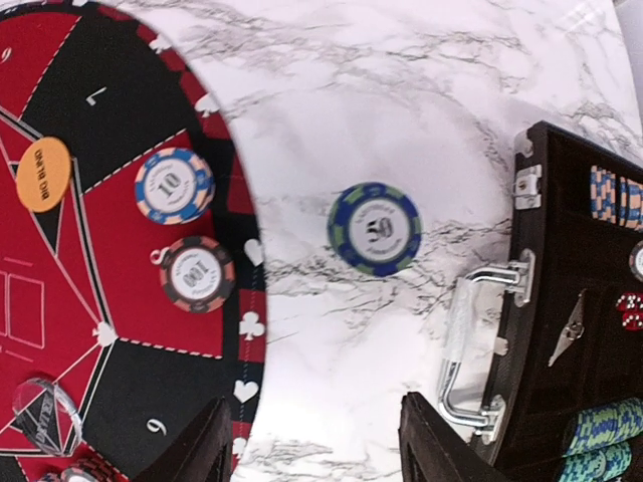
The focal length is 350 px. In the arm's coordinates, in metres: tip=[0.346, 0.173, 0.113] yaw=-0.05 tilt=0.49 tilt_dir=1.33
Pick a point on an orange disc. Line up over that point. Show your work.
Orange disc: pixel (43, 176)
Where the gripper would land: (297, 332)
Error right in the picture: about -0.167 m
Error up in the picture: about 0.096 m
Picture right, in the arm's axes = (cos(yaw), sin(yaw)) = (cos(-0.05), sin(-0.05)) = (0.999, -0.050)
Picture up, in the arm's axes = (-sin(yaw), cos(yaw)) = (0.050, 0.999)
Move = error right * picture right + error up * picture up = -0.167 * (0.999, -0.050) + 0.096 * (0.050, 0.999) = (-0.162, 0.104) m
New position = tip + move = (0.346, 0.173) + (-0.162, 0.104) = (0.184, 0.277) m
Distance to move = sqrt((-0.162)^2 + 0.104^2) = 0.193 m
Lined up already (within 0.02 m)? 0.193 >= 0.02, so no
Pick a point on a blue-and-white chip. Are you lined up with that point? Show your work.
Blue-and-white chip: pixel (374, 226)
Where the gripper would land: (297, 332)
Error right in the picture: about 0.030 m
Error up in the picture: about 0.058 m
Picture right, in the arm's axes = (cos(yaw), sin(yaw)) = (cos(-0.05), sin(-0.05)) = (0.999, -0.050)
Picture up, in the arm's axes = (-sin(yaw), cos(yaw)) = (0.050, 0.999)
Move = error right * picture right + error up * picture up = 0.030 * (0.999, -0.050) + 0.058 * (0.050, 0.999) = (0.033, 0.056) m
New position = tip + move = (0.346, 0.173) + (0.033, 0.056) = (0.379, 0.229) m
Distance to move = sqrt(0.033^2 + 0.056^2) = 0.065 m
Lined up (within 0.02 m)? 0.065 >= 0.02, so no
